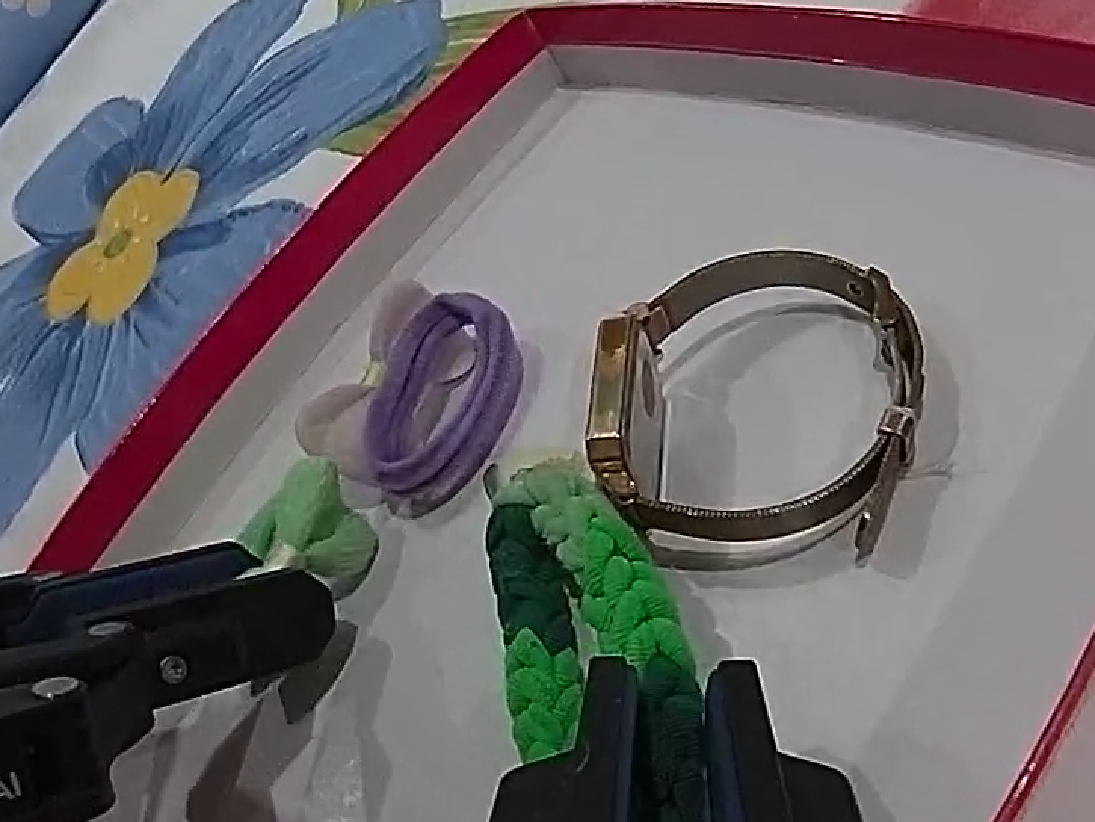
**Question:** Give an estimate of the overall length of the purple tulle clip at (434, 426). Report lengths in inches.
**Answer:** 1.9 inches

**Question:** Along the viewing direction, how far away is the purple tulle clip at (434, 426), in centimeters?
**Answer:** 19.6 centimeters

